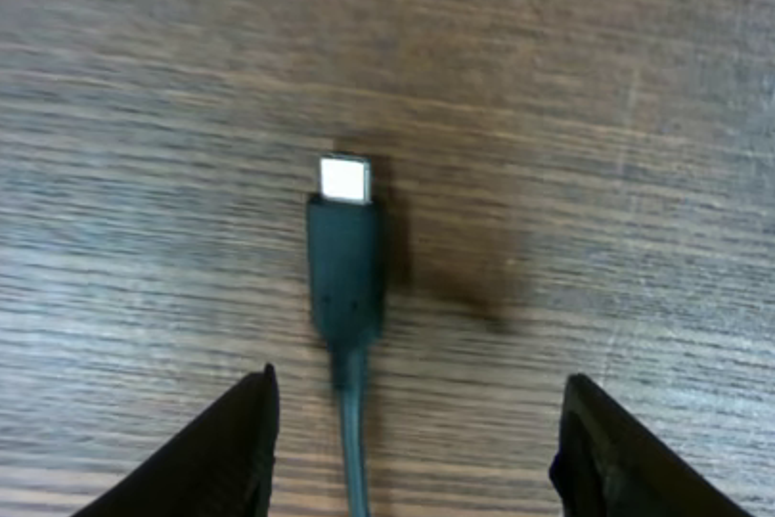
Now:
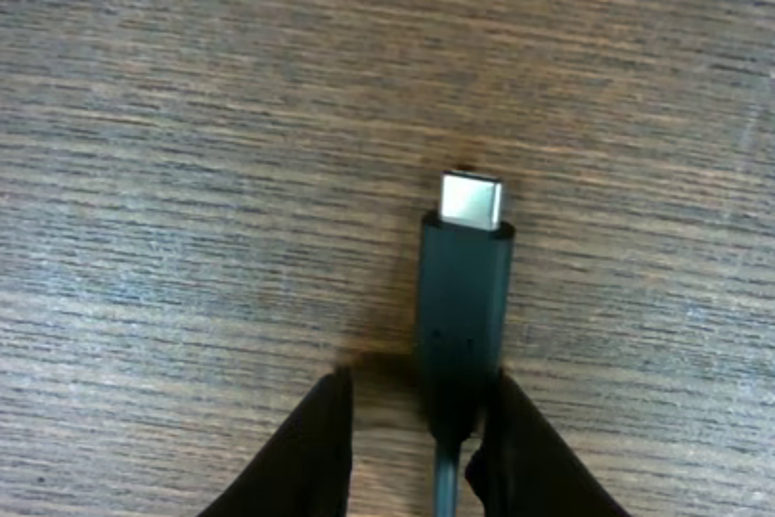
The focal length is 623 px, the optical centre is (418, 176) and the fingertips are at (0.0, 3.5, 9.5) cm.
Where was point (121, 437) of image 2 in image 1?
[83, 384]
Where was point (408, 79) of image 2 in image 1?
[339, 46]
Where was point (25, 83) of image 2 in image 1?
out of view
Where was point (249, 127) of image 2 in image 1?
[200, 89]
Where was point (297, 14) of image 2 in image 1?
out of view
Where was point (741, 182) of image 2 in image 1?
[630, 137]
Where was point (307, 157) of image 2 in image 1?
[252, 116]
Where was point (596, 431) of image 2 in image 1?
[516, 367]
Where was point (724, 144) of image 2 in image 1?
[613, 103]
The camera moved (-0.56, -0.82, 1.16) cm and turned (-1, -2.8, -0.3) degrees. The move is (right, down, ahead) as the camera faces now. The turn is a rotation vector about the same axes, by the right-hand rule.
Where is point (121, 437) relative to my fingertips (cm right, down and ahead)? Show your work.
In image 1: (83, 384)
Lens distortion: small
Corrected for the turn = (83, 384) rotated by (1, 2.8, 0.3) degrees = (122, 365)
Shift in y = 365 - 437 = -72 px
Pixels from centre = 365 - 176 = 189 px
Depth = (focal length * move down - pixels from centre * move ahead) / shift = (623 * (-0.82) - 189 * 1.16) / (-72) = (-510.86 - 219.24) / (-72) = -730.1 / (-72) = 10.1 cm
Right of the camera = (x - centre x) * depth / focal length = (121 - 418) * 10.1 / 623 = -4.8 cm
Down from the camera = (y - centre y) * depth / focal length = (437 - 176) * 10.1 / 623 = 4.2 cm
Offset = (right, down, depth) - fingertips = (-4.8, 4.2, 10.1) - (0.0, 3.5, 9.5) = (-4.8, 0.7, 0.6) cm
If I closed now, would that point be between the fingertips? maybe
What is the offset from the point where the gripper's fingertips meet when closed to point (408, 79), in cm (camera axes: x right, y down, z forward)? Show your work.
In image 1: (339, 46)
Lens distortion: small
Corrected for the turn = (339, 46) rotated by (1, 2.8, 0.3) degrees = (370, 35)
Shift in y = 35 - 79 = -44 px
Pixels from centre = 35 - 176 = -141 px
Depth = (focal length * move down - pixels from centre * move ahead) / shift = (623 * (-0.82) - (-141) * 1.16) / (-44) = (-510.86 - (-163.56)) / (-44) = -347.3 / (-44) = 7.9 cm
Right of the camera = (x - centre x) * depth / focal length = (408 - 418) * 7.9 / 623 = -0.1 cm
Down from the camera = (y - centre y) * depth / focal length = (79 - 176) * 7.9 / 623 = -1.2 cm
Offset = (right, down, depth) - fingertips = (-0.1, -1.2, 7.9) - (0.0, 3.5, 9.5) = (-0.1, -4.7, -1.6) cm
If I closed now, would that point be between the fingertips? no
